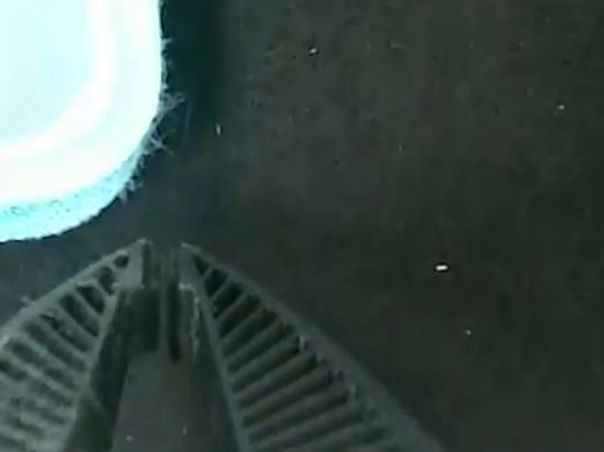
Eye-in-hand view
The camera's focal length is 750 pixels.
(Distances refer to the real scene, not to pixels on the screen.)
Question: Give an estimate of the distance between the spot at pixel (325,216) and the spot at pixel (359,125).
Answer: About 1.9 centimeters.

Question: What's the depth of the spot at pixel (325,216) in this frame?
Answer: About 15.1 centimeters.

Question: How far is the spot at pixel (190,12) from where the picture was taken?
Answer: About 14.7 centimeters.

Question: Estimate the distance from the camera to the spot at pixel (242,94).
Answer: About 14.9 centimeters.

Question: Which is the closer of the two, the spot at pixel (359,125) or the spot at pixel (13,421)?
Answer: The spot at pixel (13,421).

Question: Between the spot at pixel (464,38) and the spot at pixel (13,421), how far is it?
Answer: About 11.0 centimeters.

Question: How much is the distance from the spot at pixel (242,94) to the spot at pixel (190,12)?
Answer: About 2.0 centimeters.

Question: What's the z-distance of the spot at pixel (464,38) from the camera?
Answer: About 15.1 centimeters.

